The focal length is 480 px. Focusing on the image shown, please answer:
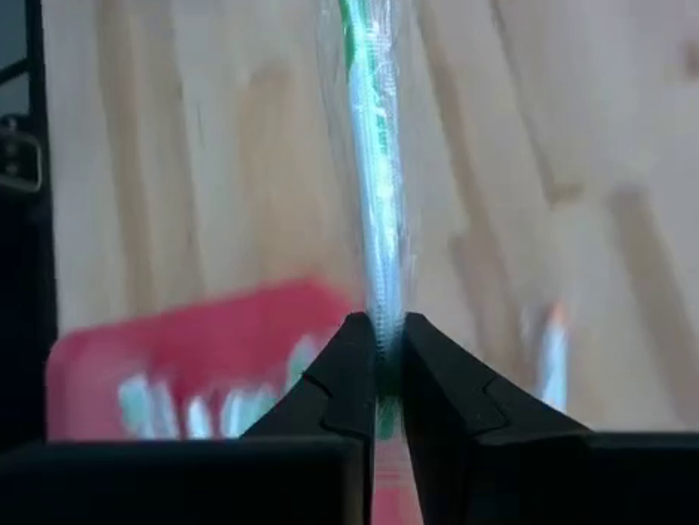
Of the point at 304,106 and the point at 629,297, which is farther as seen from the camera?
the point at 304,106

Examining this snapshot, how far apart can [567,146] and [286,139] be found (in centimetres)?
17.1

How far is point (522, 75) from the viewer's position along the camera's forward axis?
0.268 meters

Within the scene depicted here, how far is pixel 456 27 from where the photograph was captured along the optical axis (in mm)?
286

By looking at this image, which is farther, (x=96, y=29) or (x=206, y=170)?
(x=96, y=29)

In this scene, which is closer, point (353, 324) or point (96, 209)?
point (353, 324)

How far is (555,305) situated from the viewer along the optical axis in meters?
0.247

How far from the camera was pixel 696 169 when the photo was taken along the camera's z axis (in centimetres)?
23.1

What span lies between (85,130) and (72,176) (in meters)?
0.039

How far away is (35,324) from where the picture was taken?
1.261 feet

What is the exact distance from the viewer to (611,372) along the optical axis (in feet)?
0.768

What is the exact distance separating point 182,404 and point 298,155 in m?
0.176

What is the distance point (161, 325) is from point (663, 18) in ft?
1.092

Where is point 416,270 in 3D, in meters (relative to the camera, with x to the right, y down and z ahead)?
(0.038, 0.005, 0.277)

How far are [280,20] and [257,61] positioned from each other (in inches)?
1.30

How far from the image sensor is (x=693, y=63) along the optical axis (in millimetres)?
237

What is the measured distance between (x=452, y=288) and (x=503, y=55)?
136 mm

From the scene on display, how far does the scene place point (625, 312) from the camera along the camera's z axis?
0.235 m

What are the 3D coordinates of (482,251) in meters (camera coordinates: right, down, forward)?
(0.072, -0.006, 0.264)

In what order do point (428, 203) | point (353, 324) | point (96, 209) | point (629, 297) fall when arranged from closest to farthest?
point (353, 324), point (629, 297), point (428, 203), point (96, 209)

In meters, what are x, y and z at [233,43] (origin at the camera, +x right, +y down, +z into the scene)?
(-0.084, -0.158, 0.347)

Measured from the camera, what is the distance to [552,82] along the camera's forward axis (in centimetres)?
26.2

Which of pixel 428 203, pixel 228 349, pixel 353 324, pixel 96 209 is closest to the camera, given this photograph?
pixel 353 324
